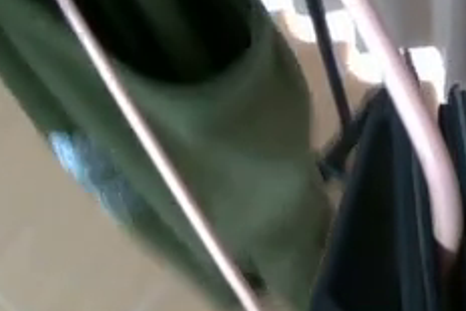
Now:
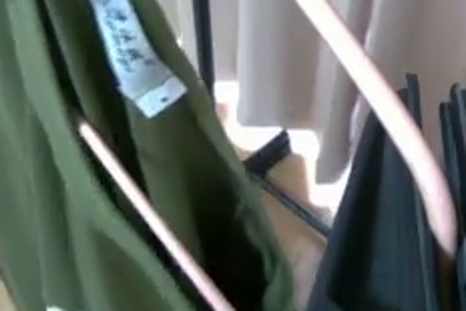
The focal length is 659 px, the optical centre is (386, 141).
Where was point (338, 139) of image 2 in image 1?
[464, 52]
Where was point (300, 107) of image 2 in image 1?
[418, 26]
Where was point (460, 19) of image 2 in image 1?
out of view
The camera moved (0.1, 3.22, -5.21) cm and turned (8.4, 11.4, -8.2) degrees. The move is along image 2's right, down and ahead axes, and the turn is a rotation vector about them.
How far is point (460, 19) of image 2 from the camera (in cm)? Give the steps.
Same point in image 1: out of view, so can't triangulate
Estimated depth ≈ 81.8 cm
